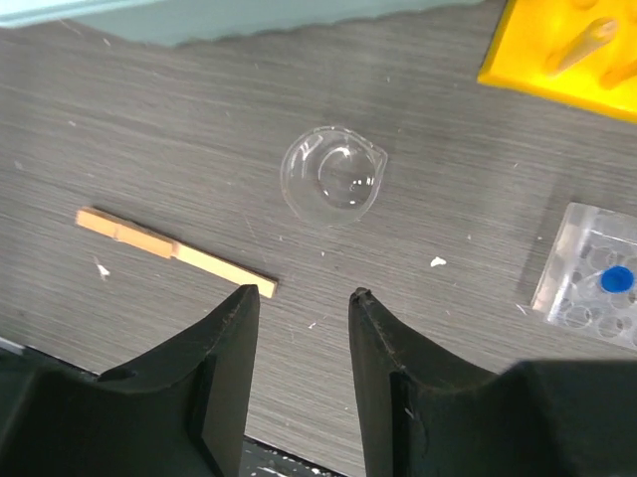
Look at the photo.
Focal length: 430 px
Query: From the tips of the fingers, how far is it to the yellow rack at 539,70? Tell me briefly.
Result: 217 mm from the fingertips.
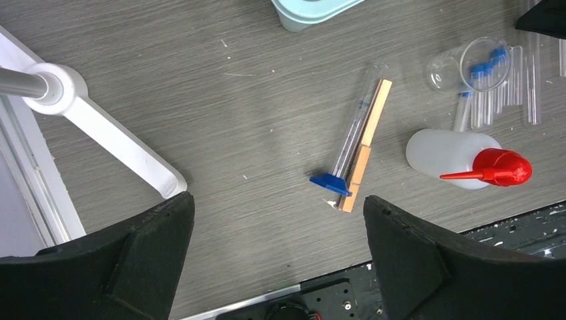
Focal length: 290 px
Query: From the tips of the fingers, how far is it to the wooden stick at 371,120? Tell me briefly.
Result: 256 mm from the fingertips.
